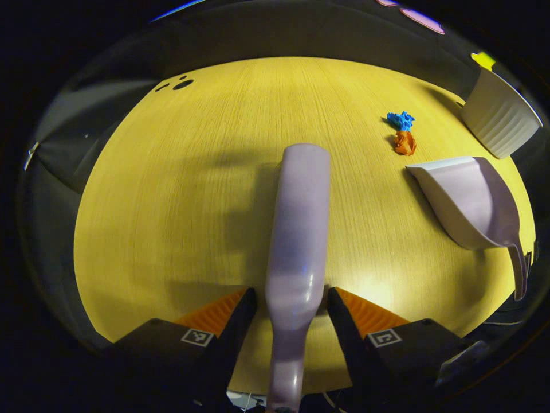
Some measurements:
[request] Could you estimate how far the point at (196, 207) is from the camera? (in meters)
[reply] Depth: 0.171 meters.
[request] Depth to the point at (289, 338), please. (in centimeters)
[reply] Estimated at 9.0 centimeters.
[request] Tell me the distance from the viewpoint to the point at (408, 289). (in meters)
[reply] I'd estimate 0.127 meters.
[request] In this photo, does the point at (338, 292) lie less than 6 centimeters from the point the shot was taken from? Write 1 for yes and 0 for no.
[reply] 0
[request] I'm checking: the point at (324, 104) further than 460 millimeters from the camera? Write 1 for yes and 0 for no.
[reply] 0
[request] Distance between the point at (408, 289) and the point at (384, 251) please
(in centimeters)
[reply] Best guess: 5.8 centimeters.
